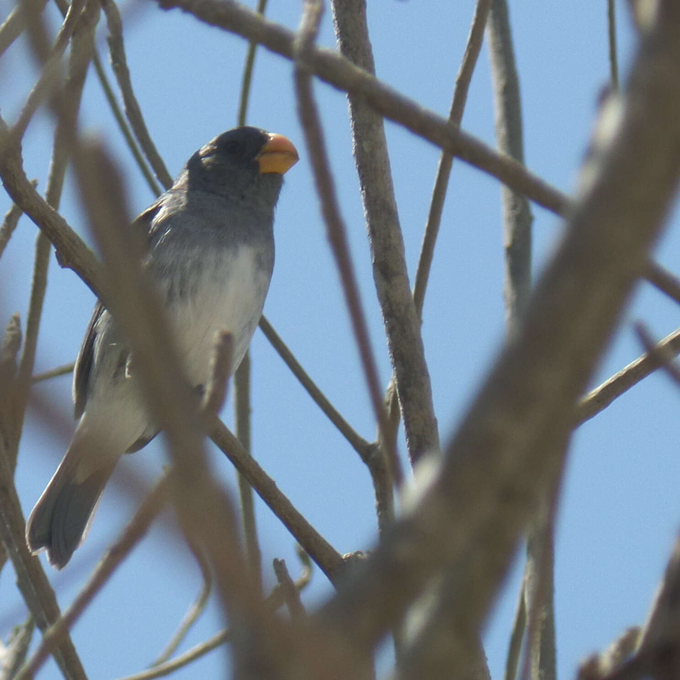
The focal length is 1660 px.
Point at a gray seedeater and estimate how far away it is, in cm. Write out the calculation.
Position in the image: (197, 308)
Endpoints: (41, 548), (273, 134)
Size in pixels = √((273 - 41)² + (548 - 134)²) = 475 px
Real size ≈ 10.8 cm
Depth = focal length · real size / size in pixels = 1660 · 10.8 / 475 = 37.7 cm
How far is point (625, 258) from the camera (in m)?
0.17
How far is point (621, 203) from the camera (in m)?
0.17
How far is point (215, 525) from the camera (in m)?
0.17
